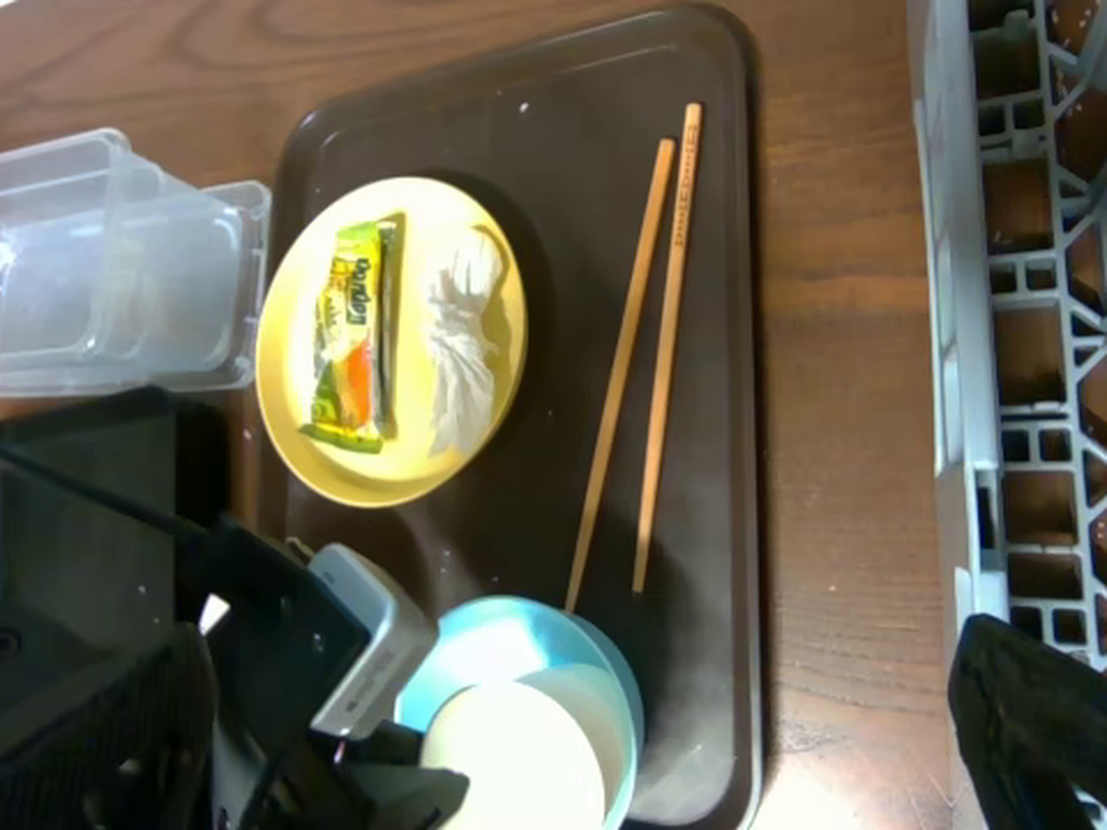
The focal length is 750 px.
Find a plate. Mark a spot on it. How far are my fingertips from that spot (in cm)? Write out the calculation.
Where the fingertips would meet: at (565, 686), depth ~ 9.5 cm
Plate: at (367, 480), depth ~ 42.3 cm
Ahead = object depth - fingertip depth = 42.3 - 9.5 = 32.8 cm
Right of the fingertips ~ -11.2 cm
Down from the fingertips ~ 0.4 cm
Distance = sqrt(ahead**2 + right**2 + down**2) = sqrt(32.8**2 + (-11.2)**2 + 0.4**2) = 34.7 cm
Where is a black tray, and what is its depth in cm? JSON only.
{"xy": [531, 125], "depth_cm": 40.8}
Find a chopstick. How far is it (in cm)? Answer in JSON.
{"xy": [669, 146], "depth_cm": 36.7}
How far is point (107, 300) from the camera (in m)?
0.397
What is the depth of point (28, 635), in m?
0.144
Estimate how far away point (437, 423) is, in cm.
39.3
